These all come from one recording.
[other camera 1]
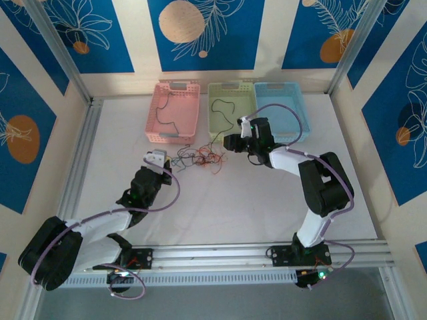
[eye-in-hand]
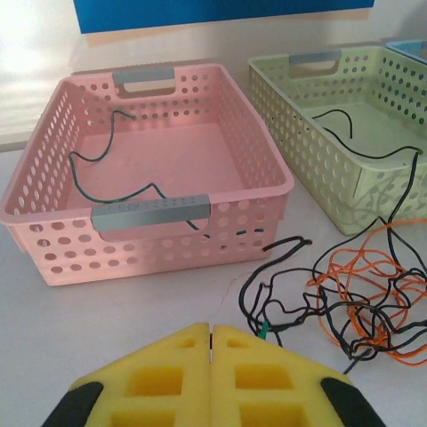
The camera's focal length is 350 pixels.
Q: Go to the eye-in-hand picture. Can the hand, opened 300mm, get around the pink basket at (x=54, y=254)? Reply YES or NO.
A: YES
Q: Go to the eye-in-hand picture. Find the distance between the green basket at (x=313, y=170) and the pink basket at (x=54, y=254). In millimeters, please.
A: roughly 248mm
